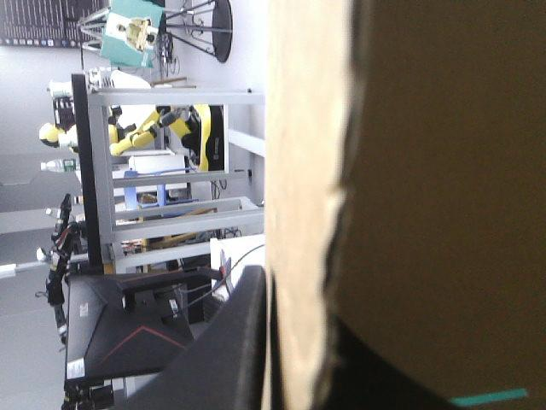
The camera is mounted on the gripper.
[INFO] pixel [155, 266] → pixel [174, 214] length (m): 0.63
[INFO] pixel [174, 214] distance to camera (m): 2.97
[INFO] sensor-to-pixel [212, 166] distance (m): 3.59
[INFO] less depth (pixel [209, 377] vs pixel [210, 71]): pixel [209, 377]
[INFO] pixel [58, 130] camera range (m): 3.40
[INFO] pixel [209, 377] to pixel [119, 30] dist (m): 3.54
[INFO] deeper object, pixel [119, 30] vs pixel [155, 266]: pixel [119, 30]
